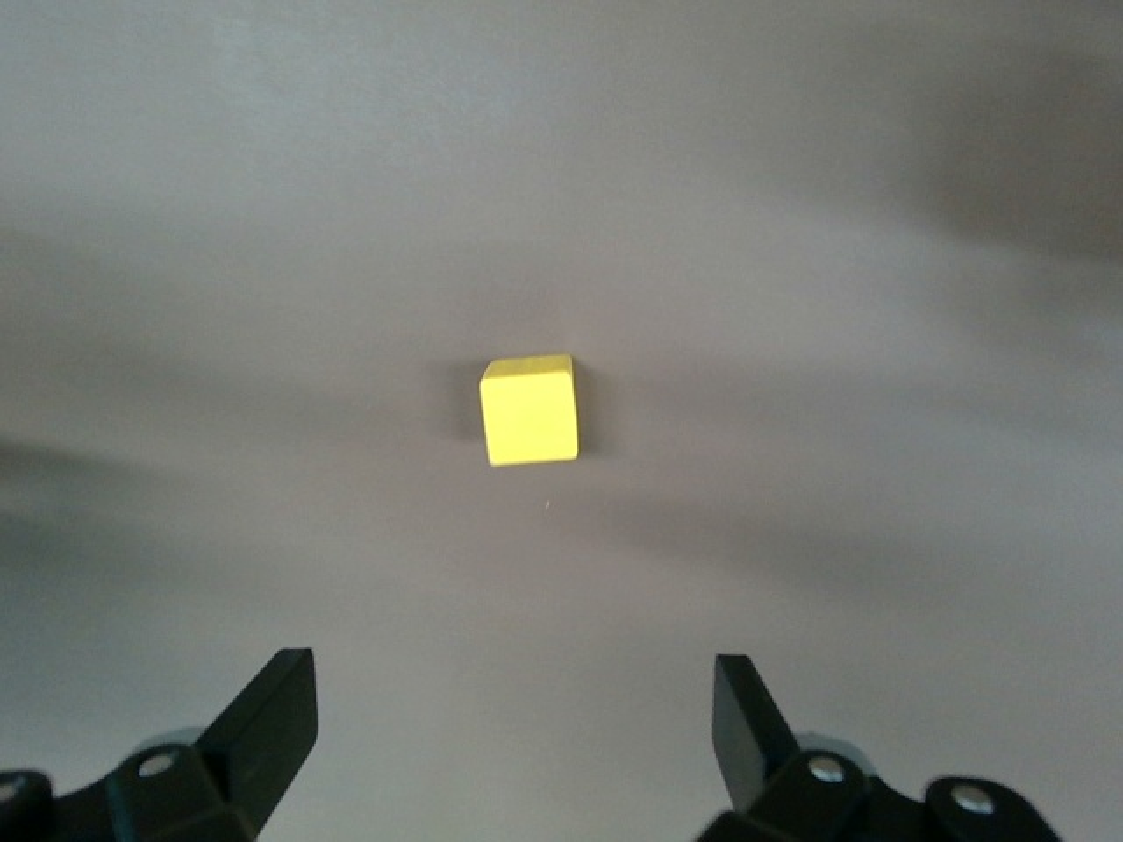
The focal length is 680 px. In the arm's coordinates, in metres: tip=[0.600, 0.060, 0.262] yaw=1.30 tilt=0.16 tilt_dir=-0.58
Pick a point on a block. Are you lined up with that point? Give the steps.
Block: at (529, 411)
Going straight down, the gripper lands at: (560, 429)
Gap right in the picture ≈ -0.016 m
Gap up in the picture ≈ 0.010 m
Picture right, in the arm's axes = (cos(yaw), sin(yaw)) = (cos(1.30), sin(1.30)) = (0.267, 0.964)
Picture up, in the arm's axes = (-sin(yaw), cos(yaw)) = (-0.964, 0.267)
Move = gap right × picture right + gap up × picture up = -0.016 × (0.267, 0.964) + 0.010 × (-0.964, 0.267) = (-0.014, -0.013) m
New position = tip + move = (0.600, 0.060) + (-0.014, -0.013) = (0.586, 0.047) m
Length of the move = √((-0.014)² + (-0.013)²) = 0.019 m
Lined up (within 0.02 m)? 0.019 < 0.02, so yes
